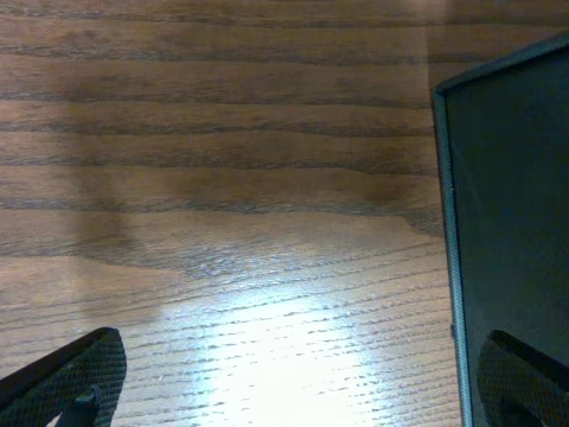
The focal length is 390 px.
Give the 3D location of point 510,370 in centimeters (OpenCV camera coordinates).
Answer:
(4.7, 3.3, 7.8)

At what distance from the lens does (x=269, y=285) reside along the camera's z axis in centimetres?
13.4

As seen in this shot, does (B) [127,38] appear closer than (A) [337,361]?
Yes

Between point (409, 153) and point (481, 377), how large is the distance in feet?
0.243

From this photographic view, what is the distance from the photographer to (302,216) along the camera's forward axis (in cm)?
13.2

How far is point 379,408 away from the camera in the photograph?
14.6cm

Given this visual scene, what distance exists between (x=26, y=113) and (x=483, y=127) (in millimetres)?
137

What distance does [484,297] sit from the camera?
0.123m

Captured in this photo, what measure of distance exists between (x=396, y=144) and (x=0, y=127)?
0.408ft

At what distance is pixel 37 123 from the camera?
11.8cm

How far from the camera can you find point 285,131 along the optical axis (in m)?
0.127

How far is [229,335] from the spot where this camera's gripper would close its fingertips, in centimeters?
4.6

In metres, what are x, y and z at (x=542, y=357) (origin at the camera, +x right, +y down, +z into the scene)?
(0.051, 0.029, 0.074)

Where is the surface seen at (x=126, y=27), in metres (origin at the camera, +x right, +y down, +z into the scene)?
(-0.048, -0.056, 0.117)

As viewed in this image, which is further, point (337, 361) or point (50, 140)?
point (337, 361)

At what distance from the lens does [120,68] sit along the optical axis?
118mm

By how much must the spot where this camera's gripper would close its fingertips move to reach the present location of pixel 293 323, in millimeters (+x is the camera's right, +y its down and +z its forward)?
(1, 5, 42)

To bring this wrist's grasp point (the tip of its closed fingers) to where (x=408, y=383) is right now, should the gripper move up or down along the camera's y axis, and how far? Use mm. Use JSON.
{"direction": "down", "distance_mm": 32}

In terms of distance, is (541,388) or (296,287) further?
(296,287)

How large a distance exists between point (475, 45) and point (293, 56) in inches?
2.54

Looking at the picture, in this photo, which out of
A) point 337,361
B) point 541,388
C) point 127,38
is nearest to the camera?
point 541,388

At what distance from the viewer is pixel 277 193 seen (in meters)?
0.130

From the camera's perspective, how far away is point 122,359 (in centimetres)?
10.4

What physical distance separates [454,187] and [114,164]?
0.368 ft

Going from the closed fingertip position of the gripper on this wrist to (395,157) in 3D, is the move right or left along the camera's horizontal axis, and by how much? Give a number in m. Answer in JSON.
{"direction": "right", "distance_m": 0.036}

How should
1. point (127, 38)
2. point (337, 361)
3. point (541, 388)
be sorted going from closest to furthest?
point (541, 388)
point (127, 38)
point (337, 361)

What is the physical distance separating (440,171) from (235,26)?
0.084 m
